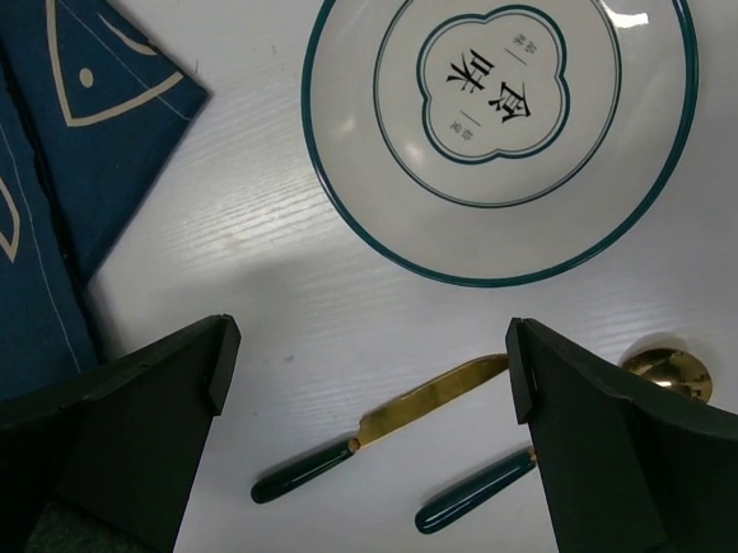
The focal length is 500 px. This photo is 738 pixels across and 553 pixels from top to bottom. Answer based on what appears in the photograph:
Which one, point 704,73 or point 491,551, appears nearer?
point 704,73

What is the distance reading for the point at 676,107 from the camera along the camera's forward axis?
0.22 m

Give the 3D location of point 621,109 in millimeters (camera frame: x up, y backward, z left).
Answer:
(79, -228, -119)

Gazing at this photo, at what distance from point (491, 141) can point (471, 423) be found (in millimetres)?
159

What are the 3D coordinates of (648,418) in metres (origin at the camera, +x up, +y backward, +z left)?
(-0.022, -0.074, -0.042)

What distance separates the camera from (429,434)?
0.30m

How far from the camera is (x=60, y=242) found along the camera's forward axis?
31.9 cm

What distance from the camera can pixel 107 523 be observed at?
0.09m

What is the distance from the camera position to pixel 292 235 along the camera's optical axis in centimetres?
28.5

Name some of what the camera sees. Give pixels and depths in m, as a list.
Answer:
- dark green handle (307, 468): 0.316 m
- plate (499, 104): 0.240 m

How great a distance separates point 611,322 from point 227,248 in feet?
0.72

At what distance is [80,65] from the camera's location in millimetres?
288

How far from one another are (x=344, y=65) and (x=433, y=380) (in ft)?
0.59

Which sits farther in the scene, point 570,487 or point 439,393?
point 439,393

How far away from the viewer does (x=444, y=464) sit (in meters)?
0.30

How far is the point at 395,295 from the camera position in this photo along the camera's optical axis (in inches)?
11.04

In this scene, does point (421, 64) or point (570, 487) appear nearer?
point (570, 487)

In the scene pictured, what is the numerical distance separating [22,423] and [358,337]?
0.733 feet
